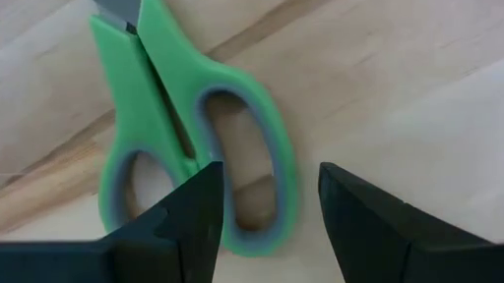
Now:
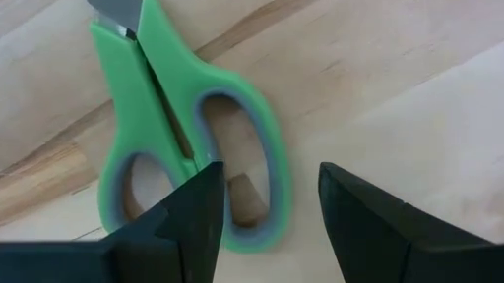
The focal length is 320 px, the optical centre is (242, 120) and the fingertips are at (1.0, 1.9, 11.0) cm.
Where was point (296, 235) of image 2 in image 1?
[302, 238]
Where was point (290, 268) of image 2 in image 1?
[296, 272]
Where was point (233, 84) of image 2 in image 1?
[238, 81]
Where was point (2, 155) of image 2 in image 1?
[23, 154]
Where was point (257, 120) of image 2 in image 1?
[261, 118]
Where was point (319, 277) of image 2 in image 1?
out of view
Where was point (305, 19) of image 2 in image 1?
[331, 12]
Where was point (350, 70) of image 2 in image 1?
[372, 69]
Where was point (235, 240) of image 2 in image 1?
[240, 243]
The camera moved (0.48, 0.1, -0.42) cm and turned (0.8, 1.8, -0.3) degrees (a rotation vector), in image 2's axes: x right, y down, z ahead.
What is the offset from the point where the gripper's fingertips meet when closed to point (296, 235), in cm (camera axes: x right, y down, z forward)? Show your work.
Same point in image 1: (302, 238)
Lens distortion: small
With the camera's turn undone = (302, 238) rotated by (-0.8, -1.8, 0.3) degrees = (291, 243)
Shift in y = 243 − 235 = 8 px, too small to triangulate
Estimated depth ≈ 13.4 cm
Right of the camera = (x − centre x) × depth ÷ focal length = (296 − 242) × 13.4 ÷ 320 = 2.3 cm
Down from the camera = (y − centre y) × depth ÷ focal length = (235 − 120) × 13.4 ÷ 320 = 4.8 cm
Offset = (right, down, depth) − fingertips = (2.3, 4.8, 13.4) − (1.0, 1.9, 11.0) = (1.3, 2.9, 2.4) cm
Between the fingers? no
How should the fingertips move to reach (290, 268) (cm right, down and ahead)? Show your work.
Same point in image 1: (296, 272)
Lens distortion: small
With the camera's turn undone = (296, 272) rotated by (-0.8, -1.8, 0.3) degrees = (285, 277)
Shift in y = 277 − 268 = 9 px, too small to triangulate
Estimated depth ≈ 13.8 cm
Right of the camera = (x − centre x) × depth ÷ focal length = (290 − 242) × 13.8 ÷ 320 = 2.1 cm
Down from the camera = (y − centre y) × depth ÷ focal length = (268 − 120) × 13.8 ÷ 320 = 6.4 cm
Offset = (right, down, depth) − fingertips = (2.1, 6.4, 13.8) − (1.0, 1.9, 11.0) = (1.1, 4.5, 2.8) cm
Between the fingers? no
